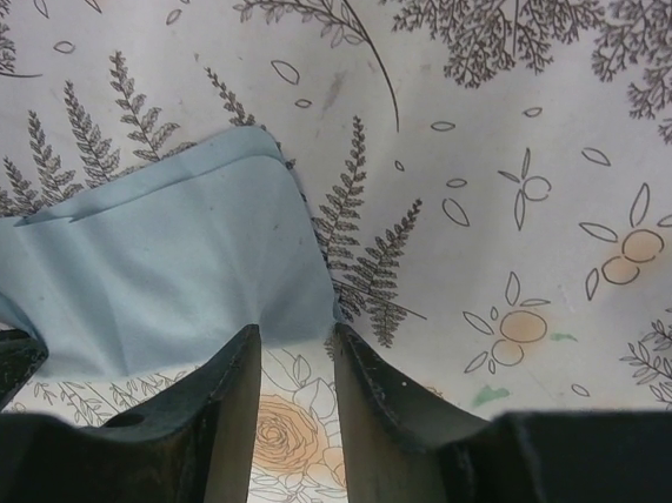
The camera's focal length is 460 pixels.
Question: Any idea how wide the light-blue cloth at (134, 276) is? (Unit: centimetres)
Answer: It's about 6.8 centimetres across.

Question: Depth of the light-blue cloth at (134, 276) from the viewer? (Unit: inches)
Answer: Looks like 6.3 inches.

